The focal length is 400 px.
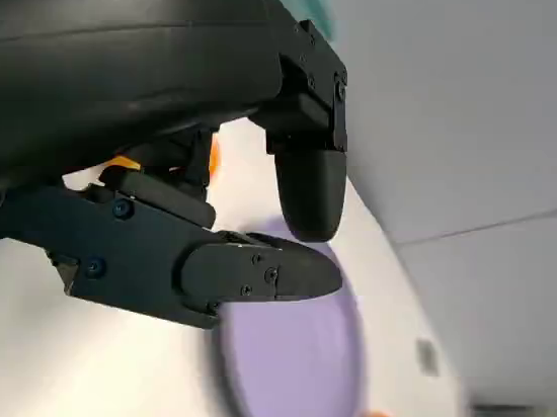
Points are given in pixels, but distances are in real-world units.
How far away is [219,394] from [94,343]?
9.0cm

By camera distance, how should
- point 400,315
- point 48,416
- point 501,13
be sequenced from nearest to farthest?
point 48,416
point 501,13
point 400,315

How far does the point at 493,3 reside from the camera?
1.324 feet

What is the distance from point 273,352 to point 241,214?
111 millimetres

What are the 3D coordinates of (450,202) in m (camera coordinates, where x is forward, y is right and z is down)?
(0.533, 0.232, -0.008)

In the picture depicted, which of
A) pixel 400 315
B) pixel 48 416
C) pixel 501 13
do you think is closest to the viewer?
pixel 48 416

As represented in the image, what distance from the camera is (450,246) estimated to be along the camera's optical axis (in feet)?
1.844

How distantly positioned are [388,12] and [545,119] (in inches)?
8.51

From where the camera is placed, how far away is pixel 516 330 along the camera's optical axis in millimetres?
590

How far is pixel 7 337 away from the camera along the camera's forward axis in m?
0.174

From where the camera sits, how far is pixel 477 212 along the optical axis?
1.719 feet

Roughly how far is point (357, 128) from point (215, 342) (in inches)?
14.32

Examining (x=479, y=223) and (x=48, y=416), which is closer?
(x=48, y=416)

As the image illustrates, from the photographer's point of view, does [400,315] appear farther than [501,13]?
Yes

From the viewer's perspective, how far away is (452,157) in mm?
501

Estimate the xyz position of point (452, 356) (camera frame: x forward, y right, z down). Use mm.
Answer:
(655, 287, 247)

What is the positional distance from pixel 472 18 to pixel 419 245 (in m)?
0.307

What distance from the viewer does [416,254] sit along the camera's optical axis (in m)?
0.589

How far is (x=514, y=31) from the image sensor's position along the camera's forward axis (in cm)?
40.9

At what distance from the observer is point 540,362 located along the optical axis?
0.604m

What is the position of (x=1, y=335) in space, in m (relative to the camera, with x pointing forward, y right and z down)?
(0.173, -0.118, 0.055)

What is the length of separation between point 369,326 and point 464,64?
319 millimetres

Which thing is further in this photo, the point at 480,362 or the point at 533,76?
the point at 480,362
